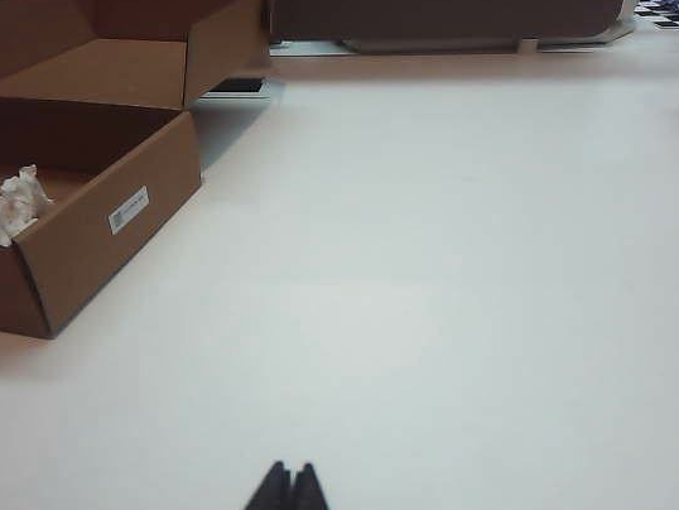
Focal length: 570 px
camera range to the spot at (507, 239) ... 0.38 metres.
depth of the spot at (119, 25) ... 0.61 metres.
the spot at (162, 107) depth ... 0.43 metres.
